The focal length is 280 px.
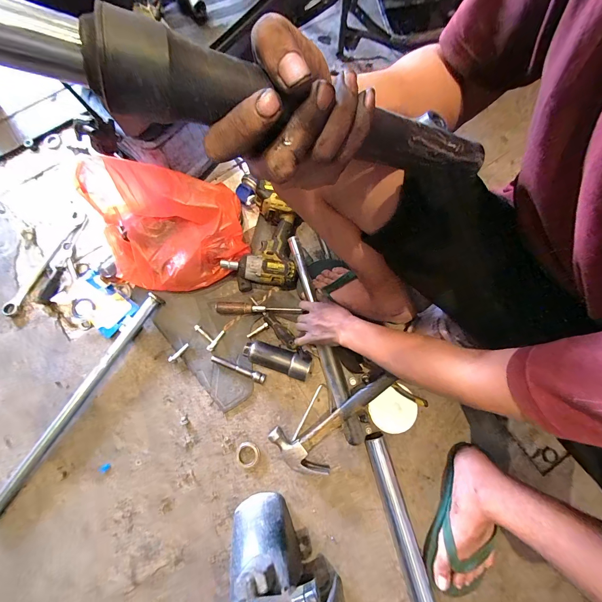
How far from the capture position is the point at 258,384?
0.631 metres

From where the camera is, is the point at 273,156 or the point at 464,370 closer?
the point at 273,156

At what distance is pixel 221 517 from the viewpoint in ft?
1.881

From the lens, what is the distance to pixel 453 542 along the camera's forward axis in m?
0.511

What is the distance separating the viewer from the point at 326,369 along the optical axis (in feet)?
1.981

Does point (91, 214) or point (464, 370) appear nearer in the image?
point (464, 370)

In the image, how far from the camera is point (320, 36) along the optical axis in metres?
0.870

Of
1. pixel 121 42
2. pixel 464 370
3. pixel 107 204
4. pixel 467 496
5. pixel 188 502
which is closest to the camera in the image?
pixel 121 42

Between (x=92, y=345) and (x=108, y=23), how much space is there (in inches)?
27.72

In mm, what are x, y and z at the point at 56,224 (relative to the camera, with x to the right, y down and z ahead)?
(-648, -202, 755)

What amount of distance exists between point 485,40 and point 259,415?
0.660 m

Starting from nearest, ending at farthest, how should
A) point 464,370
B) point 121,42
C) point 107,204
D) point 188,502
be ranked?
point 121,42 → point 464,370 → point 188,502 → point 107,204

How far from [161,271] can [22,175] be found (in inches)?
21.89

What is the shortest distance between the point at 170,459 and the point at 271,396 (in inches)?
9.67

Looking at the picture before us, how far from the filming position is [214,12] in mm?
500

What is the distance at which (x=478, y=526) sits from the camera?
1.593 feet

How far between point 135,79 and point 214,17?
54.5 cm

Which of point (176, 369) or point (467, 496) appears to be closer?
point (467, 496)

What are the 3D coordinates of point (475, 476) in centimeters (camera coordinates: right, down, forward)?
(31.0, 31.1, 50.4)

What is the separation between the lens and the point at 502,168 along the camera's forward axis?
2.454 feet

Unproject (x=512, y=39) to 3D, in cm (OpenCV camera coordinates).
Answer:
(19.0, -23.5, 25.6)

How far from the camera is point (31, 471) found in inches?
23.15

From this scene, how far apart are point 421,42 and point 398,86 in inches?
31.68
